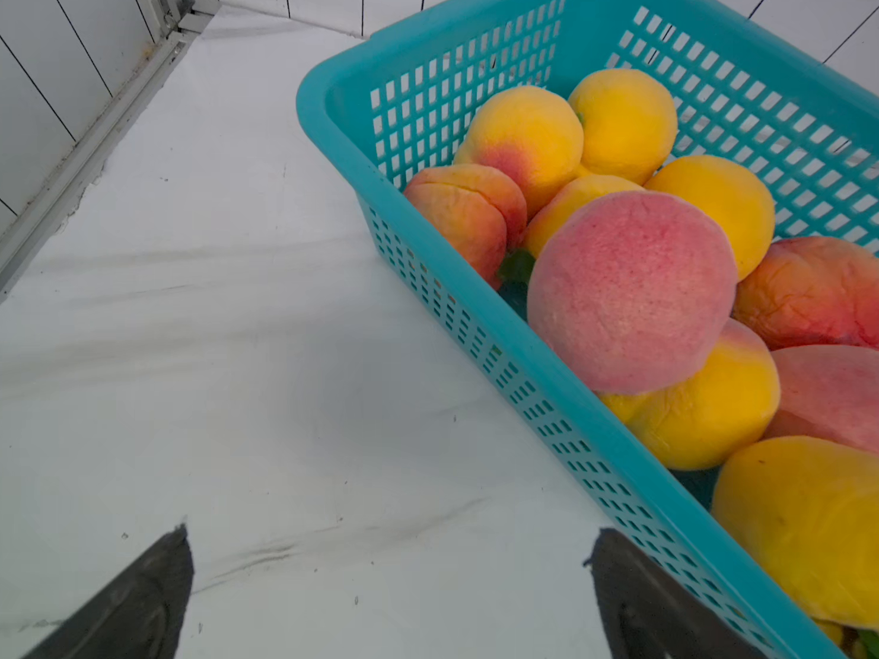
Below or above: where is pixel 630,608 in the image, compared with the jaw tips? below
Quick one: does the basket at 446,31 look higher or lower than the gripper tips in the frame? higher
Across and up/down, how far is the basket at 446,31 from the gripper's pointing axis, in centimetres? 4 cm right; 12 cm up
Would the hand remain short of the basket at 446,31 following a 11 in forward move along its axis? no
